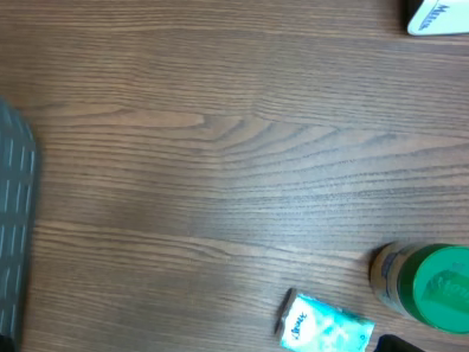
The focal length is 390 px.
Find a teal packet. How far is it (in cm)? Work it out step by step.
Pixel: (322, 332)
Opposite edges: (281, 315), (363, 349)
Size in the image = sqrt((363 - 281)^2 + (349 - 315)^2) = 89 px
Physical size ≈ 7.6 cm
Depth = focal length * physical size / size in the image = 390 * 7.6 / 89 = 33.3 cm
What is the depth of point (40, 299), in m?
0.39
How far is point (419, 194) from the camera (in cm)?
36.7
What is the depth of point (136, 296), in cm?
38.6
